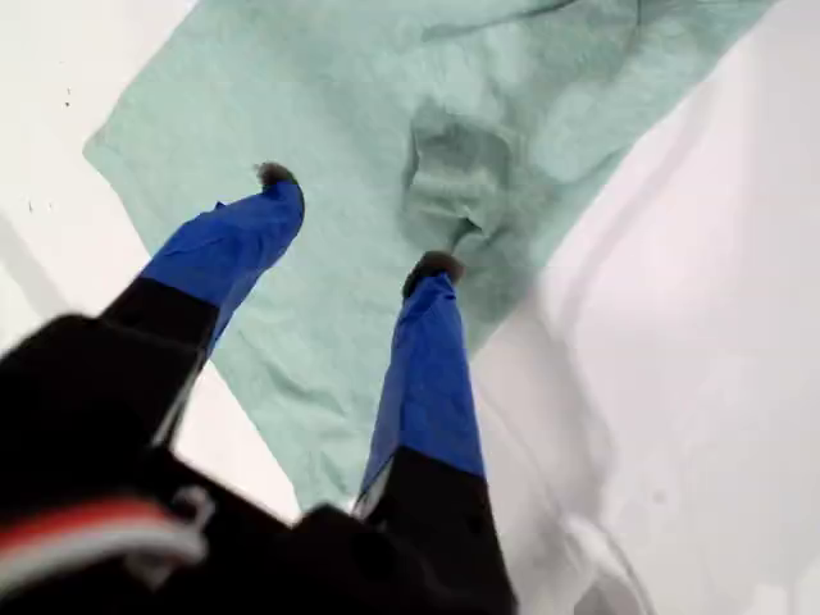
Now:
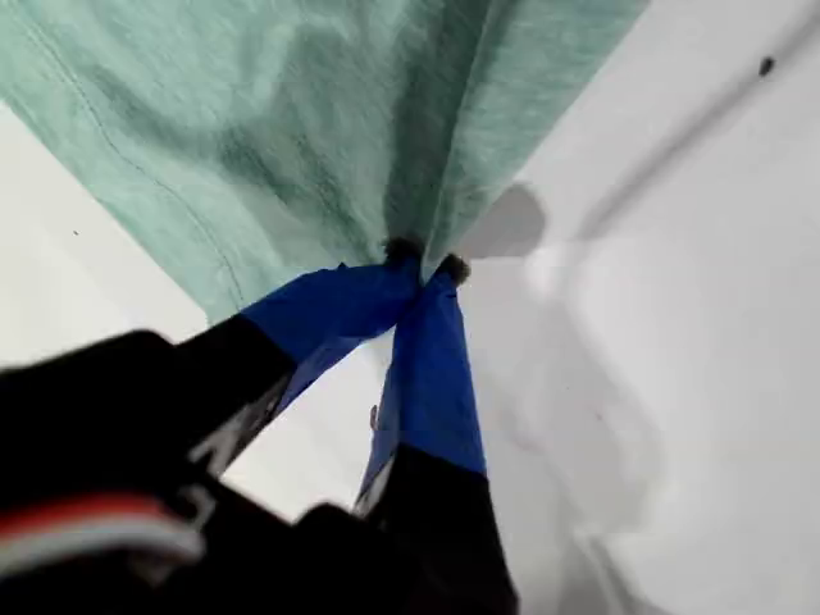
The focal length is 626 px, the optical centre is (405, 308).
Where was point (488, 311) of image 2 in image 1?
[484, 360]
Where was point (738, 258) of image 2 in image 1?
[595, 313]
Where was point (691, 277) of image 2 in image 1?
[577, 326]
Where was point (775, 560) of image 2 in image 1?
[669, 515]
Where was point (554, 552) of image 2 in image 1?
[540, 541]
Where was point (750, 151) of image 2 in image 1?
[586, 262]
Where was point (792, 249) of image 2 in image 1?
[616, 306]
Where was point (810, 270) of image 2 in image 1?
[626, 315]
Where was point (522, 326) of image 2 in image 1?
[502, 366]
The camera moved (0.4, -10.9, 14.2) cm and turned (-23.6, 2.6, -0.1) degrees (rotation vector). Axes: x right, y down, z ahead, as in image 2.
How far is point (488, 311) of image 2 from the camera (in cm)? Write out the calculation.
Same point in image 1: (484, 360)
Lens distortion: small
Corrected for the turn = (484, 360) rotated by (23.6, -2.6, 0.1) degrees = (458, 95)
Disparity in y = 95 - 311 = -216 px
Pixels from centre = 95 - 308 = -213 px
Depth = (focal length * move down - pixels from centre * move ahead) / disparity = (626 * (-10.9) - (-213) * 14.2) / (-216) = (-6823.4 - (-3024.6)) / (-216) = -3798.8 / (-216) = 17.6 cm
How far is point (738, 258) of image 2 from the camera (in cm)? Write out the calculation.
Same point in image 1: (595, 313)
Lens distortion: small
Corrected for the turn = (595, 313) rotated by (23.6, -2.6, 0.1) degrees = (579, 43)
Disparity in y = 43 - 258 = -215 px
Pixels from centre = 43 - 308 = -265 px
Depth = (focal length * move down - pixels from centre * move ahead) / disparity = (626 * (-10.9) - (-265) * 14.2) / (-215) = (-6823.4 - (-3763)) / (-215) = -3060.4 / (-215) = 14.2 cm
